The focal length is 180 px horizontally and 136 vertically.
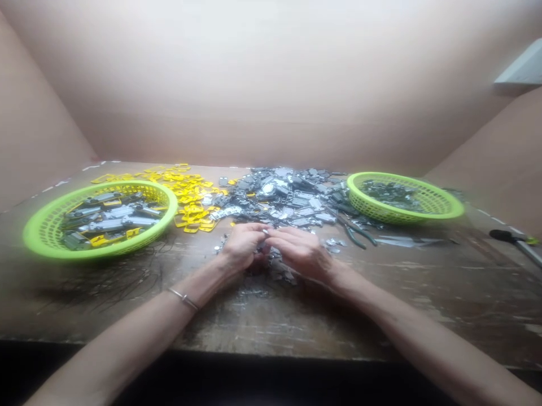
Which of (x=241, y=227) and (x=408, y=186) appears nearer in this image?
(x=241, y=227)

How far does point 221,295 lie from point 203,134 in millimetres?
607

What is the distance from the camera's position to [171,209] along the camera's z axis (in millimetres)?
297

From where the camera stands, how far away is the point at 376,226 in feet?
1.510

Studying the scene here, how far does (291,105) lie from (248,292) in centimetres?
67.9

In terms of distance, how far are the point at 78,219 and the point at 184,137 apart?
462 millimetres

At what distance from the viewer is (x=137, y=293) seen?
0.780 feet

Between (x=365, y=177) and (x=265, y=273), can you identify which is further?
(x=365, y=177)

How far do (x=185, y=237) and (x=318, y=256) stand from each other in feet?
0.826

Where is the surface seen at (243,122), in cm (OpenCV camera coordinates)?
(-9.6, -35.6, 57.9)

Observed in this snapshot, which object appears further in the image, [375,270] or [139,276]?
[375,270]

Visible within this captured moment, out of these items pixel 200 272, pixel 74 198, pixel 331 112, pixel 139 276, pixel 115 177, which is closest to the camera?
pixel 200 272

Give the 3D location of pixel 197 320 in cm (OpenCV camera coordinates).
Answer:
(-10.0, 21.2, 22.8)

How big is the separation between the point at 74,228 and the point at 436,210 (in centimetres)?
76.0

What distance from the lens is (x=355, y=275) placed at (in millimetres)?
264

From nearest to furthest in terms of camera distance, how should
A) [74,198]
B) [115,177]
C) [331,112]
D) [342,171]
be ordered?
[74,198] → [115,177] → [331,112] → [342,171]

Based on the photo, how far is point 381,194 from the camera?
535 millimetres

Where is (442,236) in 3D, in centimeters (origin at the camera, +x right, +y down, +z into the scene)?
(37.6, 10.0, 47.1)

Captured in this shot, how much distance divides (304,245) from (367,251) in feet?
0.702

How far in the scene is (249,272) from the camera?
11.73 inches

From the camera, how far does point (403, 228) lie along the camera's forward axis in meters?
0.471

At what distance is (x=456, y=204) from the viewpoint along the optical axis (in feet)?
1.500

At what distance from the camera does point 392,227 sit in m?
0.465
